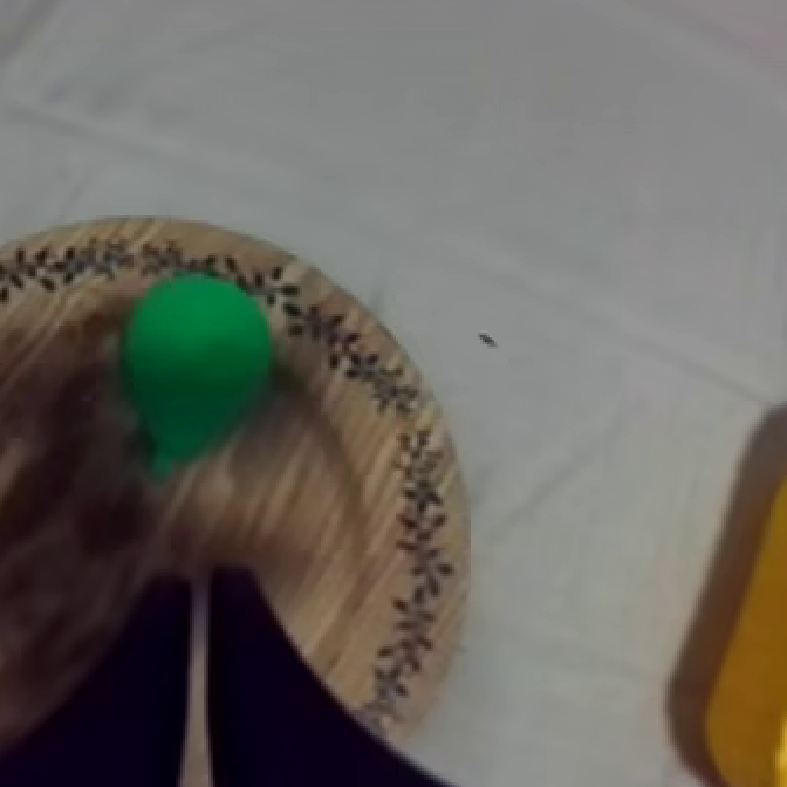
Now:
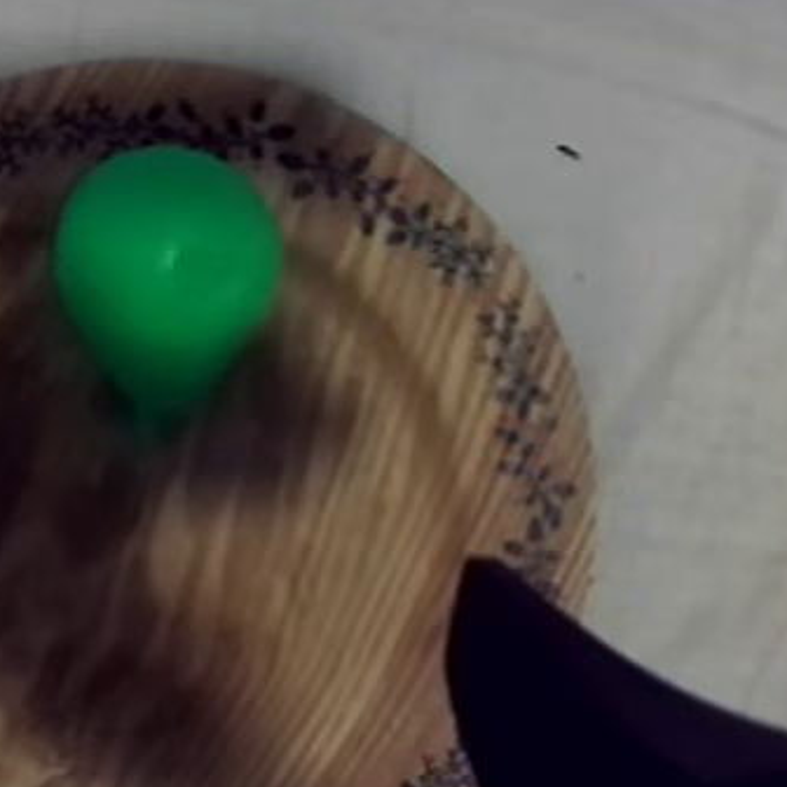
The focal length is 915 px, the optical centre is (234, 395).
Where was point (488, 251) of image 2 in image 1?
[414, 393]
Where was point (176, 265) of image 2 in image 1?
[203, 344]
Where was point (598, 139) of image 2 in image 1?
[514, 333]
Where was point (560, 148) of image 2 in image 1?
[482, 336]
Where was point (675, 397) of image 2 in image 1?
[545, 526]
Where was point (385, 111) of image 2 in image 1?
[361, 289]
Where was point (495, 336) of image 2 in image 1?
[409, 451]
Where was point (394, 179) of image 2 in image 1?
[358, 334]
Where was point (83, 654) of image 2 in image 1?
[73, 623]
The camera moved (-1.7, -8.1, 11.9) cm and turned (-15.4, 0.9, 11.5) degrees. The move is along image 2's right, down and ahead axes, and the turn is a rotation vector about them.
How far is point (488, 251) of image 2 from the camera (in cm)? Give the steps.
Same point in image 1: (414, 393)
Lens distortion: too large to triangulate
Depth by eye ≈ 28.3 cm
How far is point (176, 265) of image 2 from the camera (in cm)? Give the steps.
Same point in image 1: (203, 344)
Lens distortion: small
With the camera's turn undone = (203, 344) rotated by (15.4, -0.9, -11.5) degrees = (151, 98)
Shift in y = 98 - 265 = -167 px
Pixels from centre = 98 - 395 = -297 px
Depth = (focal length · move down - pixels from centre · move ahead) / shift = (915 · (-8.1) - (-297) · 11.9) / (-167) = (-7411.5 - (-3534.3)) / (-167) = -3877.2 / (-167) = 23.2 cm
